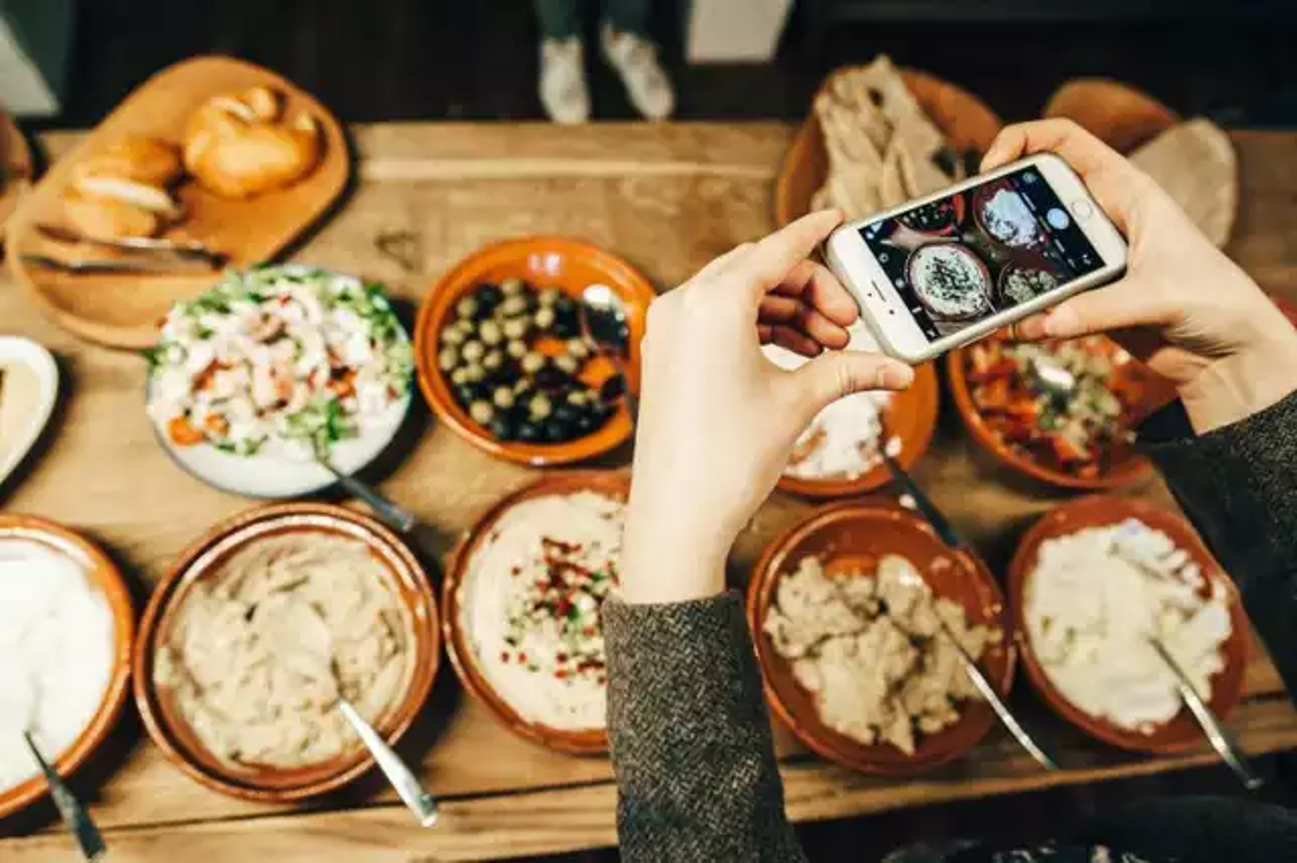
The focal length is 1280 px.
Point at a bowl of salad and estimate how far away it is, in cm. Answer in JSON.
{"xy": [280, 379], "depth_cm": 81.7}
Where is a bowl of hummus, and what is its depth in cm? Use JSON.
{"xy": [284, 651], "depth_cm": 76.0}
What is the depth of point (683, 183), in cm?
95.3
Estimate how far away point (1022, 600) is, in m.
0.808
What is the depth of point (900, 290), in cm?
67.2
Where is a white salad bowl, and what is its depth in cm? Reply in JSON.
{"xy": [282, 464], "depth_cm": 79.5}
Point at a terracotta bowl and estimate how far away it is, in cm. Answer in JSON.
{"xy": [203, 568], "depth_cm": 75.5}
